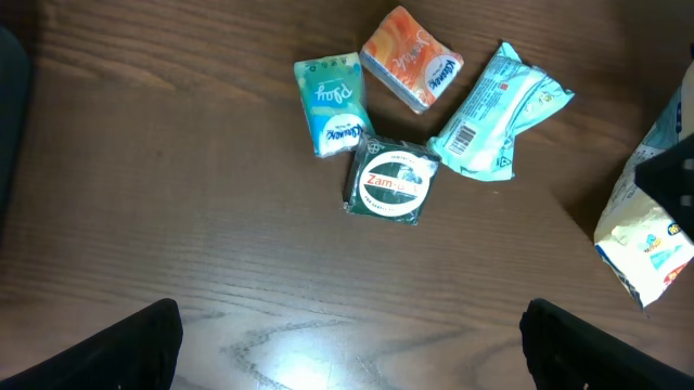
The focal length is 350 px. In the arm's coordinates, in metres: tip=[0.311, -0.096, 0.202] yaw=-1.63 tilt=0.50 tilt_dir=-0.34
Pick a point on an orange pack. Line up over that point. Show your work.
Orange pack: at (415, 65)
Going straight down, the gripper lands at: (311, 239)
Offset right in the image ≈ 0.081 m
Offset up in the image ≈ 0.143 m
Image right, in the arm's axes = (cos(yaw), sin(yaw)) = (cos(-1.63), sin(-1.63)) = (-0.059, -0.998)
Image up, in the arm's axes = (-sin(yaw), cos(yaw)) = (0.998, -0.059)
Move = offset right · image right + offset up · image up = 0.081 · (-0.059, -0.998) + 0.143 · (0.998, -0.059) = (0.138, -0.089) m
Goal = tip + move = (0.311, -0.096) + (0.138, -0.089) = (0.449, -0.185) m
Length of the move = √(0.138² + (-0.089)²) = 0.164 m
Lined up before the move (within 0.02 m)? 0.164 ≥ 0.02, so no
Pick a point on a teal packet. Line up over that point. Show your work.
Teal packet: at (516, 96)
Going straight down, the gripper lands at: (311, 239)
Offset right in the image ≈ 0.166 m
Offset up in the image ≈ 0.120 m
Image right, in the arm's axes = (cos(yaw), sin(yaw)) = (cos(-1.63), sin(-1.63)) = (-0.059, -0.998)
Image up, in the arm's axes = (-sin(yaw), cos(yaw)) = (0.998, -0.059)
Move = offset right · image right + offset up · image up = 0.166 · (-0.059, -0.998) + 0.120 · (0.998, -0.059) = (0.110, -0.173) m
Goal = tip + move = (0.311, -0.096) + (0.110, -0.173) = (0.421, -0.269) m
Length of the move = √(0.110² + (-0.173)²) = 0.205 m
Lined up before the move (within 0.02 m)? 0.205 ≥ 0.02, so no
